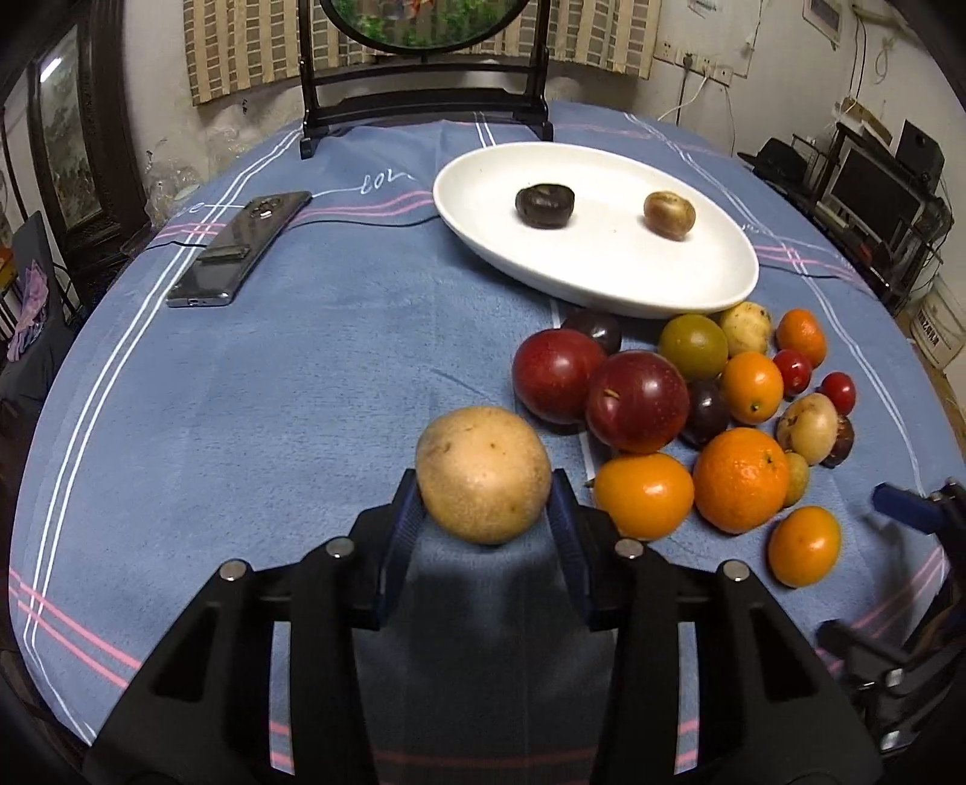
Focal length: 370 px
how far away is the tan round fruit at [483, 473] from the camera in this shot It's roughly 10 centimetres from the lens.
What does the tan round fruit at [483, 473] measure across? About 4 centimetres, judging by the image.
